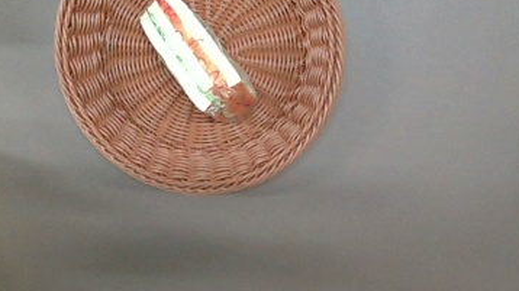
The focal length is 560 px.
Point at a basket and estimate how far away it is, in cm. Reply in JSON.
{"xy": [99, 104], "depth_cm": 60.6}
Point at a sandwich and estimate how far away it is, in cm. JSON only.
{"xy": [197, 54], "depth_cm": 52.4}
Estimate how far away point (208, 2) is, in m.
0.589
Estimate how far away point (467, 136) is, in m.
0.651
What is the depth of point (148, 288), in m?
0.695
